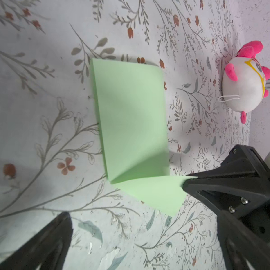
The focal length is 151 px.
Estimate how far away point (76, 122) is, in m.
0.120
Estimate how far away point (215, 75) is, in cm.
34.6
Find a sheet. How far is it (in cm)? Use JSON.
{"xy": [134, 117], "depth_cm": 16.5}
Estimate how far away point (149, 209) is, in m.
0.191
